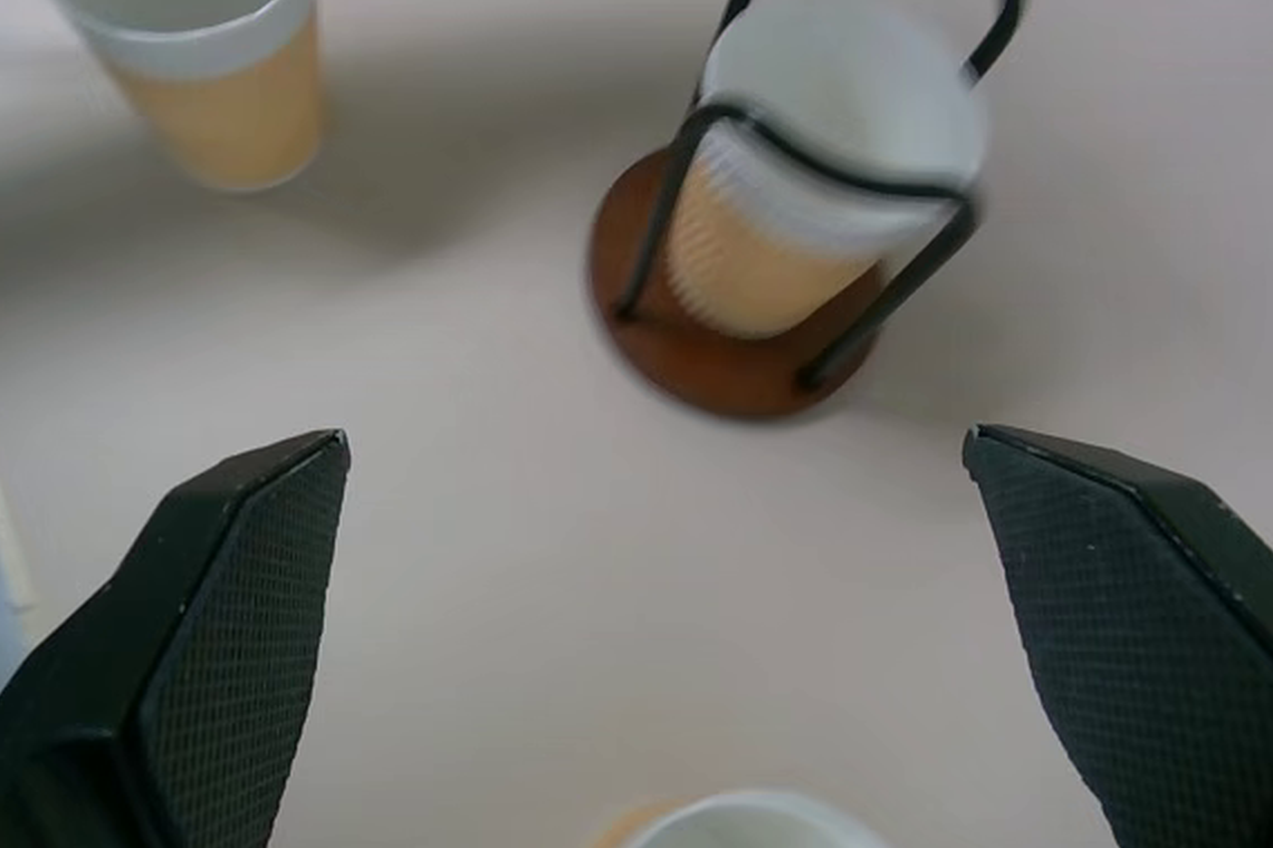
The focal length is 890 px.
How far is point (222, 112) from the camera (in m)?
0.26
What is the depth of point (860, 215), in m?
0.22
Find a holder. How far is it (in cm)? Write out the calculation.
Pixel: (782, 376)
Opposite edges: (601, 211), (889, 315)
Span in the image = sqrt((889 - 601)**2 + (315 - 211)**2) = 306 px
True span ~ 10.7 cm
Depth = focal length * true span / span in the image = 890 * 10.7 / 306 = 31.1 cm
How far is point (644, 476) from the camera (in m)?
0.29
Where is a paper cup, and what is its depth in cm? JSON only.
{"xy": [751, 844], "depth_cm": 25.0}
